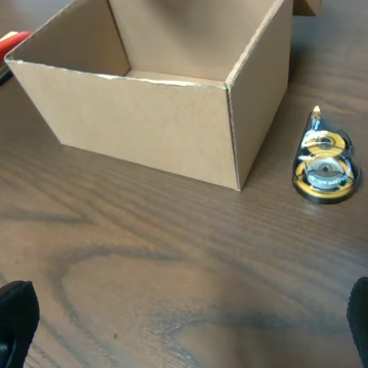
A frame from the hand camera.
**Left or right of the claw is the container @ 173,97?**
left

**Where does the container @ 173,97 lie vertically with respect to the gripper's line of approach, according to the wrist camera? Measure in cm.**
up 3.4

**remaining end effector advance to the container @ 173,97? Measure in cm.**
13.7

